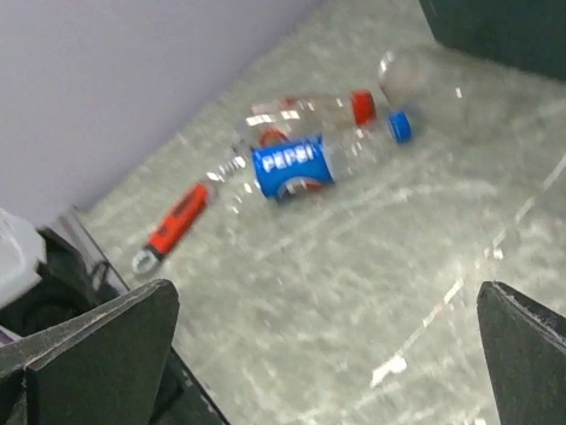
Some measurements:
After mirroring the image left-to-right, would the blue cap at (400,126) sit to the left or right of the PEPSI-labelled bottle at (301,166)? Left
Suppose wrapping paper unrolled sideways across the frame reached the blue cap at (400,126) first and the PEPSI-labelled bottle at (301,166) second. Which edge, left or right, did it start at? Right
